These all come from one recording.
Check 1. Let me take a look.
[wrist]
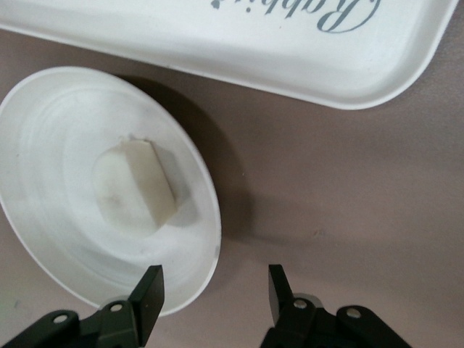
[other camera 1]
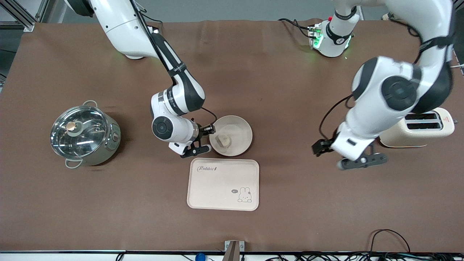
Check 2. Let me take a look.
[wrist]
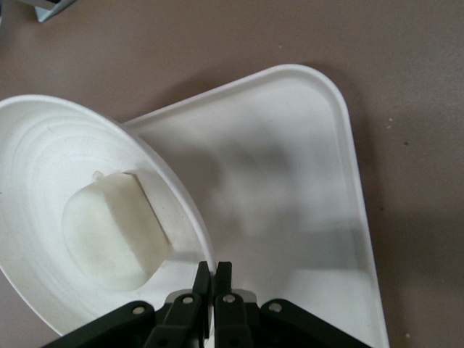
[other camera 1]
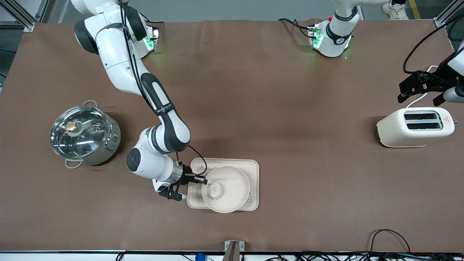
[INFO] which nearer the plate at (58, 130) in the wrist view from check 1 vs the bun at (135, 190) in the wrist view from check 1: bun
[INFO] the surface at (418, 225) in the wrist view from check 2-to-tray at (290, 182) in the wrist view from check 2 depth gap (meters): 0.03
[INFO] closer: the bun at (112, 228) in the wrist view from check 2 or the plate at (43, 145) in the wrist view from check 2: bun
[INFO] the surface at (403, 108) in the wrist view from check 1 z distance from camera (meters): 0.15
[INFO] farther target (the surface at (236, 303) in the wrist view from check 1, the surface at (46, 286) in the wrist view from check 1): surface at (46, 286) in the wrist view from check 1
